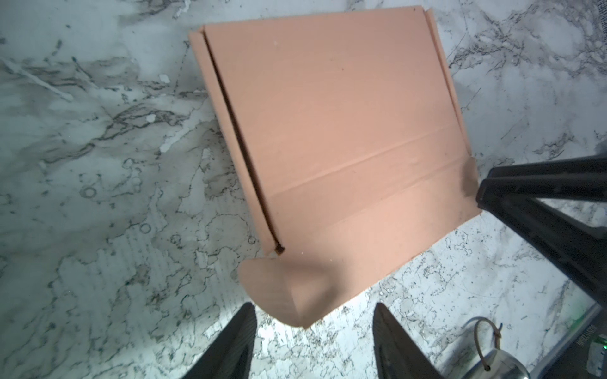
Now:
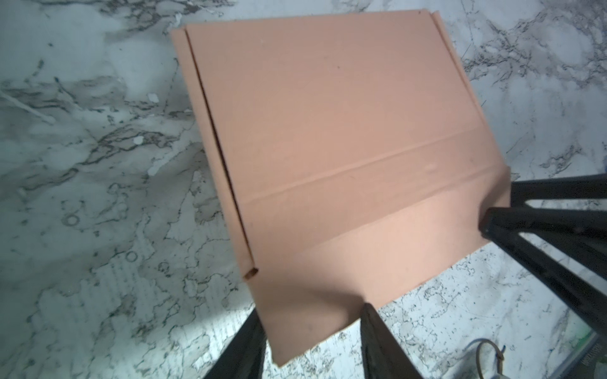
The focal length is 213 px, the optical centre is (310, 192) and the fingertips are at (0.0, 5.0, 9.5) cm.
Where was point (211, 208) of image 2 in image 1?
[220, 184]
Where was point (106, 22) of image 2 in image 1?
[119, 6]
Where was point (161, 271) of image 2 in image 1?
[173, 243]
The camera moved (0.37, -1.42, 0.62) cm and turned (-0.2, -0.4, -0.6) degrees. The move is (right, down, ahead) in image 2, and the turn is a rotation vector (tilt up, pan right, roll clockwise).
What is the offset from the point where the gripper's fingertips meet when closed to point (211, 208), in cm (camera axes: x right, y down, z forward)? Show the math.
Match in image 1: (220, 184)
Lens distortion: small, but non-square pixels can throw off triangulation
Depth ≈ 12.4 cm
Right of the camera = (x - centre x) × depth / focal length = (211 - 310) × 12.4 / 213 = -5.8 cm
Down from the camera = (y - centre y) × depth / focal length = (208 - 192) × 12.4 / 213 = 0.9 cm
From the fingertips = (right, down, depth) - fingertips = (-5.8, 0.9, 12.4) - (0.0, 5.0, 9.5) = (-5.8, -4.1, 2.9) cm
Between the fingers? no
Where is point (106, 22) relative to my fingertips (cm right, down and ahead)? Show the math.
Match in image 1: (119, 6)
Lens distortion: small
Corrected for the turn = (119, 6) rotated by (0.2, 0.4, 0.6) degrees = (123, 4)
Parallax in y = 4 - 22 = -18 px
Pixels from centre = 4 - 192 = -188 px
Depth = (focal length × move down - pixels from centre × move ahead) / parallax = (213 × (-1.42) - (-188) × 0.62) / (-18) = (-302.46 - (-116.56)) / (-18) = -185.9 / (-18) = 10.3 cm
Right of the camera ≈ -9.9 cm
Down from the camera ≈ -7.8 cm
From the fingertips = (right, down, depth) - fingertips = (-9.9, -7.8, 10.3) - (0.0, 5.0, 9.5) = (-9.9, -12.8, 0.8) cm
Between the fingers? no
